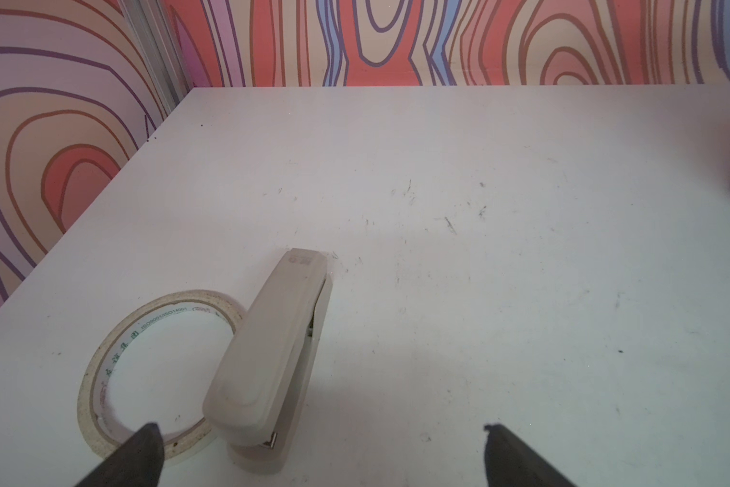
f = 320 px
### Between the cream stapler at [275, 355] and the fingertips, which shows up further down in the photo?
The fingertips are further down in the photo.

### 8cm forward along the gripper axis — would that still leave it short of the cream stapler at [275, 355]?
No

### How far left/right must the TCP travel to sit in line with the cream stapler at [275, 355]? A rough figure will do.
Something like 2cm to the left.

